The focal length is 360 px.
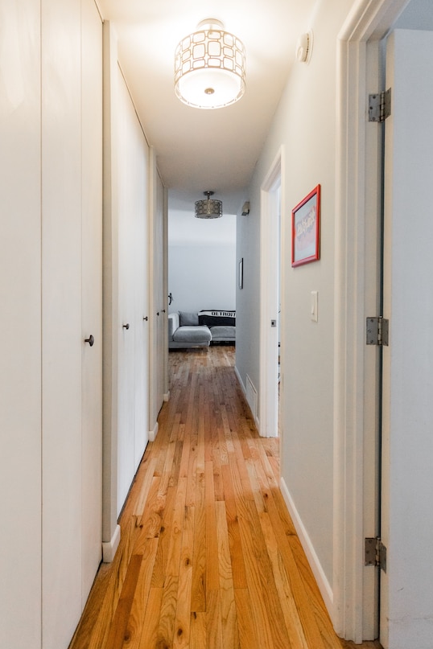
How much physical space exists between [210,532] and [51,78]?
6.43 ft

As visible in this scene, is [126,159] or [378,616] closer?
[378,616]

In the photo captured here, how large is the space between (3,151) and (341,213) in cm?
98

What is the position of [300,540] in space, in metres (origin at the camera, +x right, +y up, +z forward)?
(0.39, -1.01, 1.75)

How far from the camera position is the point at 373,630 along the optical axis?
4.16 feet

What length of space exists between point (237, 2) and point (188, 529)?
2374 mm

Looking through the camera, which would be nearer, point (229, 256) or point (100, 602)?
point (100, 602)

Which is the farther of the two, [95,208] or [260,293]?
[260,293]

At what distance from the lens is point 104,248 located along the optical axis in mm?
1527

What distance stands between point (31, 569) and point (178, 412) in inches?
107

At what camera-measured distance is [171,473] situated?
2.38 m

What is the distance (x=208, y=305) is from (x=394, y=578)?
7.71 m

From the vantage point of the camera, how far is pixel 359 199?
114cm

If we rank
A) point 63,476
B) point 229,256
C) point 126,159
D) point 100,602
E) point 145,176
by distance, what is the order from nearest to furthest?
point 63,476
point 100,602
point 126,159
point 145,176
point 229,256

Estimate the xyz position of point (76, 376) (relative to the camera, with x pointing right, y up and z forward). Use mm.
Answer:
(-486, -178, 1225)

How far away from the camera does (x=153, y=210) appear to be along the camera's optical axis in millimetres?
2816

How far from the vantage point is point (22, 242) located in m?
0.84

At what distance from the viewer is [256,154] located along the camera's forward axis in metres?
2.99

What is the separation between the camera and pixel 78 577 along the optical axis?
4.13ft

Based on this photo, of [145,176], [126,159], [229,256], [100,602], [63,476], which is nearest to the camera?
[63,476]

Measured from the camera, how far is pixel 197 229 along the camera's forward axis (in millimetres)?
6984

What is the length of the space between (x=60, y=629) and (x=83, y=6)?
81.4 inches

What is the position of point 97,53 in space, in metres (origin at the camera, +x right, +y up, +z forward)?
(-0.49, 1.13, 1.39)
